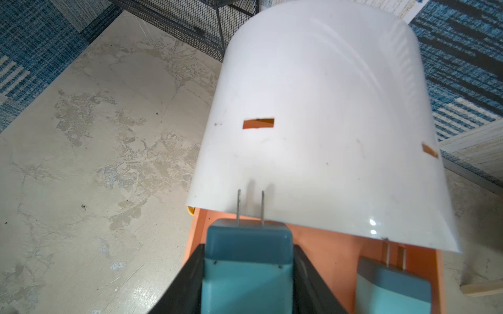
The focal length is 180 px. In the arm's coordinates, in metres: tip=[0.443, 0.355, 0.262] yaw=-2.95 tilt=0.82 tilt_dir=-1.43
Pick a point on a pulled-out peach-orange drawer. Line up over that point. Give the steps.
Pulled-out peach-orange drawer: pixel (334, 251)
Where the gripper would land: (249, 256)
Gap right in the picture ≈ 0.080 m
Gap up in the picture ≈ -0.005 m, after correcting for the viewing angle (in raw pixels, the point is above the landing spot)
Picture right, in the arm's axes = (cos(yaw), sin(yaw)) = (cos(-2.95), sin(-2.95)) = (-0.982, -0.190)
Picture up, in the arm's axes = (-sin(yaw), cos(yaw)) = (0.190, -0.982)
Move = gap right × picture right + gap up × picture up = 0.080 × (-0.982, -0.190) + (-0.005) × (0.190, -0.982) = (-0.080, -0.010) m
Goal = tip + move = (0.443, 0.355) + (-0.080, -0.010) = (0.363, 0.345) m
Distance to move = √((-0.080)² + (-0.010)²) = 0.081 m
Lined up before moving (within 0.02 m)? 0.081 ≥ 0.02, so no
